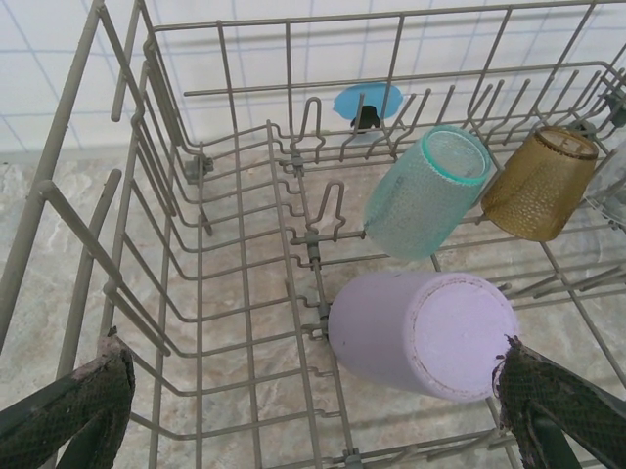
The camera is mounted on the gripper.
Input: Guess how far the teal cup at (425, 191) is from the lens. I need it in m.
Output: About 0.274 m.
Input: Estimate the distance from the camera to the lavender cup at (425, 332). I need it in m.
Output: About 0.178 m.
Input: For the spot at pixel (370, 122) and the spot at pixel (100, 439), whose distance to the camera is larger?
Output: The spot at pixel (370, 122).
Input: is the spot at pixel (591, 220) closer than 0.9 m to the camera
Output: Yes.
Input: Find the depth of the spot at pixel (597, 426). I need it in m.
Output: About 0.064 m.
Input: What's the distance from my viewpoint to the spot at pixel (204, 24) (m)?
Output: About 0.350 m.
